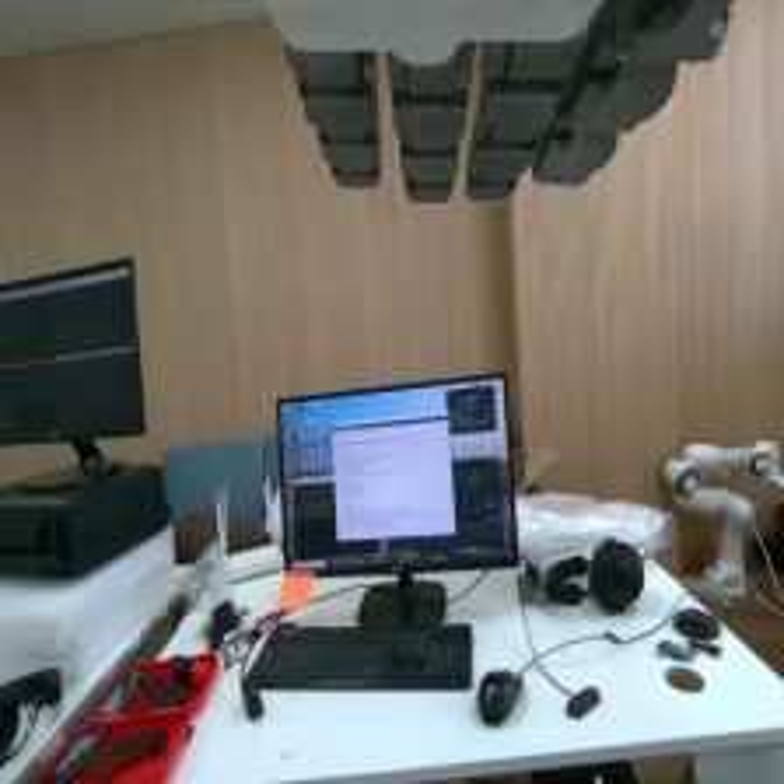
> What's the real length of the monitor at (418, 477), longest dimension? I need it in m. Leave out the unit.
0.528
